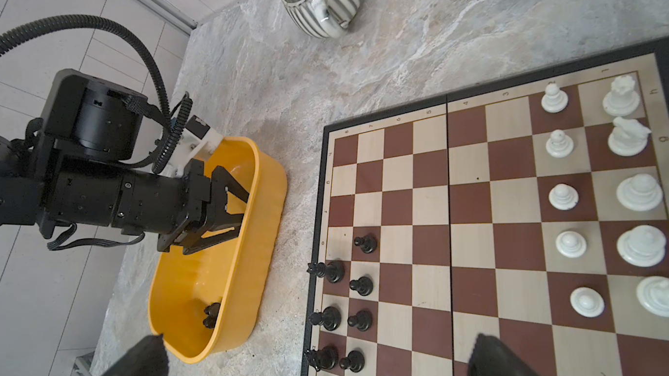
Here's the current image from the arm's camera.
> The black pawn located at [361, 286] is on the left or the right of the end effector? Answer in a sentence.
To line up with the black pawn located at [361, 286], the gripper must shift right.
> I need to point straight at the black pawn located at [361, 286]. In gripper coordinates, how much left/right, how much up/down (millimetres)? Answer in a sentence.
In the gripper's own frame, pointing the fingers straight at the black pawn located at [361, 286] calls for a shift of 42 millimetres to the right and 129 millimetres down.
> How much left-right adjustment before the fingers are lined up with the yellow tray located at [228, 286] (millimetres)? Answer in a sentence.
For the fingers to line up with the yellow tray located at [228, 286], the hand should shift 89 millimetres to the left.
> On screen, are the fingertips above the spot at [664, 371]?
Yes.
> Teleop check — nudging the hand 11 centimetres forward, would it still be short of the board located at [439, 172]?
Yes.
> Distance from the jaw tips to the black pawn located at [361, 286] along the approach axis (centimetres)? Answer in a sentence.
The forward distance from the fingertips along the gripper's pointing direction to the black pawn located at [361, 286] is 15.2 centimetres.
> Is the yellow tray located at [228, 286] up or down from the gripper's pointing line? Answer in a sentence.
To aim directly at the yellow tray located at [228, 286], the end effector must shift, in its own frame, down.
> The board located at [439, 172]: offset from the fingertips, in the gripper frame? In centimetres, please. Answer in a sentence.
Using the gripper's own axes, the move from the fingertips to the board located at [439, 172] is 11.1 centimetres to the right, 4.6 centimetres down and 19.2 centimetres forward.
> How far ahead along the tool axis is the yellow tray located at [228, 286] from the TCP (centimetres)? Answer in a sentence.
Projected onto the approach axis, the distance from the fingertips to the yellow tray located at [228, 286] comes to 19.5 centimetres.
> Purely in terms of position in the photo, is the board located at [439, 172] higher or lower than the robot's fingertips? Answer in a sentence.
In the photo, the board located at [439, 172] appears higher than the robot's fingertips.
